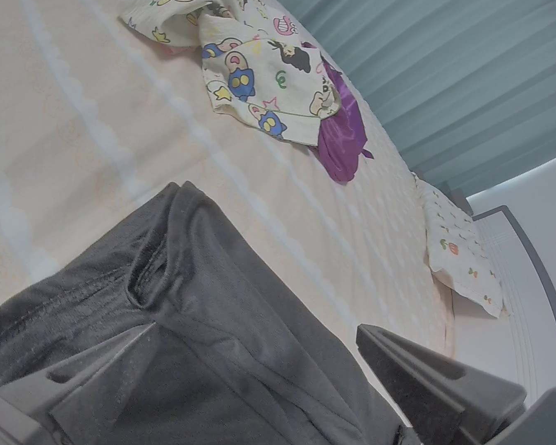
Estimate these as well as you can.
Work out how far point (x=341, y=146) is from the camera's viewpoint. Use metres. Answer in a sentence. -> The z-distance from the camera to point (x=341, y=146) is 0.302 metres.
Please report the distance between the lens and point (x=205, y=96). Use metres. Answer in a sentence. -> Along the camera's viewing axis, point (x=205, y=96) is 0.198 metres out.
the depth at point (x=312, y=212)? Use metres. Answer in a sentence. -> In camera coordinates, point (x=312, y=212) has a depth of 0.249 metres.
